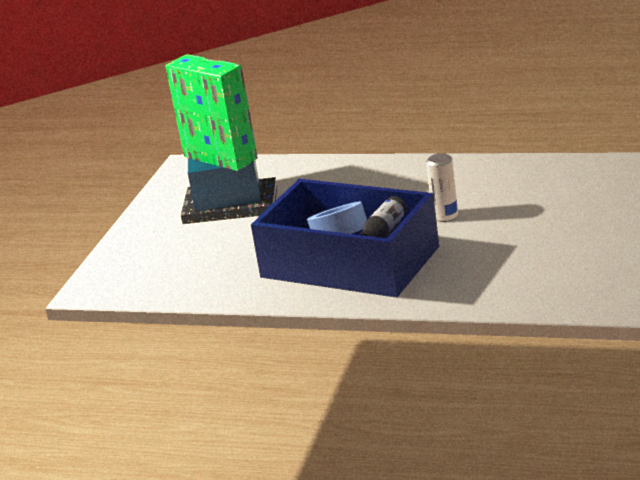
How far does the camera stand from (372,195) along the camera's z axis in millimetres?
2829

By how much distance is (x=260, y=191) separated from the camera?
310.5cm

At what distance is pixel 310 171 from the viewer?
3.21 metres

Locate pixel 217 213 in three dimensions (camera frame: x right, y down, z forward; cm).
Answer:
(-21.9, -5.7, 305.3)

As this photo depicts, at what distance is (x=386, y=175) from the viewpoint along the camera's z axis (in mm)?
3141

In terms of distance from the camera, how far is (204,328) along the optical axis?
412.8cm

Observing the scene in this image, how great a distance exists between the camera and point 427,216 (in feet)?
9.05

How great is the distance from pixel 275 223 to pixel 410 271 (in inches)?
11.66

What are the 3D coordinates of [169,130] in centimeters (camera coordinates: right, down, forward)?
(-57.4, -41.8, 544.5)

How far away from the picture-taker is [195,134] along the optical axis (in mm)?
3028

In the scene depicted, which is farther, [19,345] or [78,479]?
[19,345]

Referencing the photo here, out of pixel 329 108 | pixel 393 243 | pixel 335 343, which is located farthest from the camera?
pixel 329 108

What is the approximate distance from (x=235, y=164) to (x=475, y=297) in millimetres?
637

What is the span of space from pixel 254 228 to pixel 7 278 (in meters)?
2.01

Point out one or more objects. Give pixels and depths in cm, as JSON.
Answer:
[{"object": "can", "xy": [442, 186], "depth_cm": 287.1}]

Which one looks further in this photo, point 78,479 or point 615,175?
point 78,479

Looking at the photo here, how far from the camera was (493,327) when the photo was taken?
100.87 inches

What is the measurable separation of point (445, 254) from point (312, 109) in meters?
2.70
